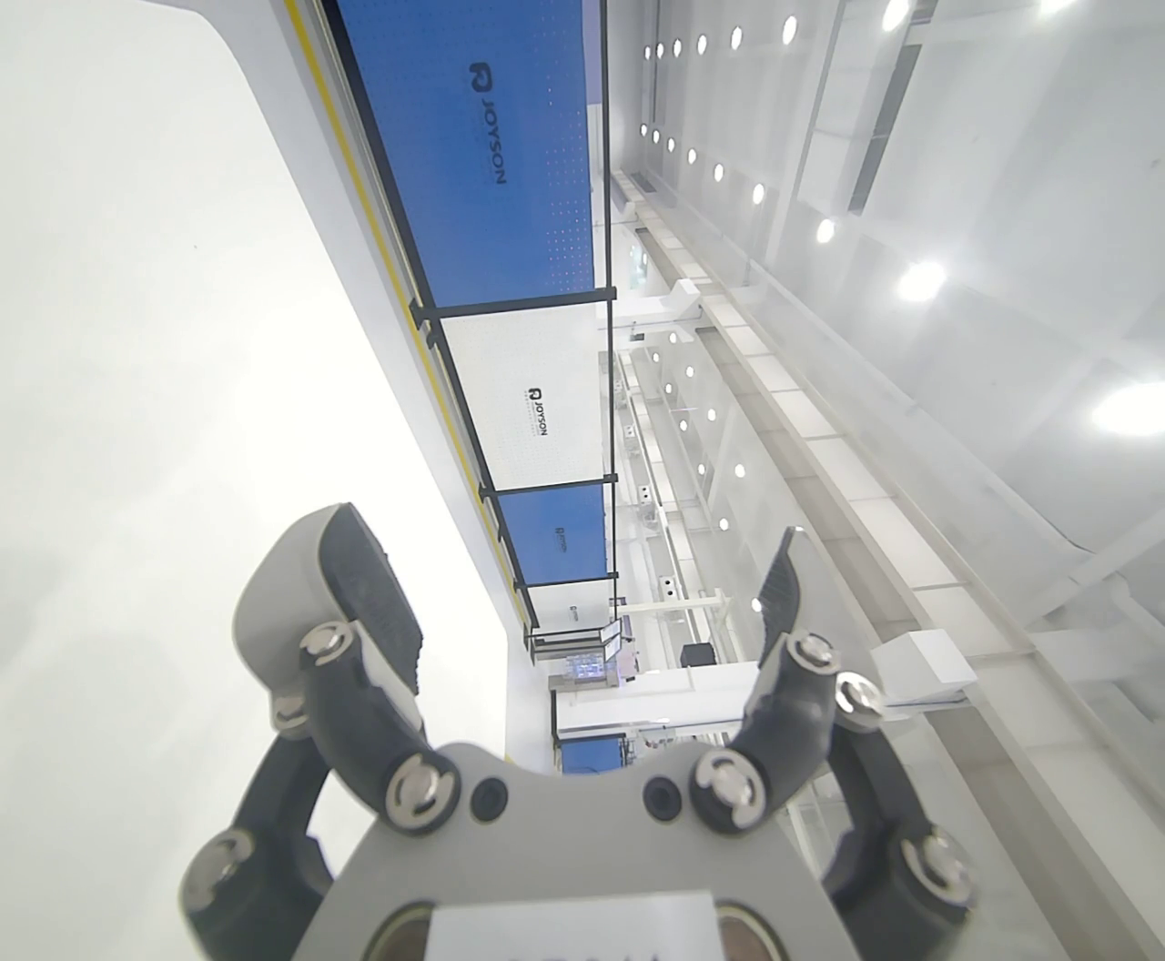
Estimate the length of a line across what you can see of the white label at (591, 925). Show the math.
Actual span: about 3.4 cm
Opposite edges: (430, 925), (716, 925)
Span in the image = 716 - 430 = 286 px
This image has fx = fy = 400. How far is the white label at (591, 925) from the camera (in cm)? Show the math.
Depth = focal length * actual span / span in the image = 400 * 3.4 / 286 = 4.8 cm
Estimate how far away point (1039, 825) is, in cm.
234.3
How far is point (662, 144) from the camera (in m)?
6.912
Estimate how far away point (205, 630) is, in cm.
21.4
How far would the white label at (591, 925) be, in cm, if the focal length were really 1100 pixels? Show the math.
Depth = focal length * actual span / span in the image = 1100 * 3.4 / 286 = 13.1 cm
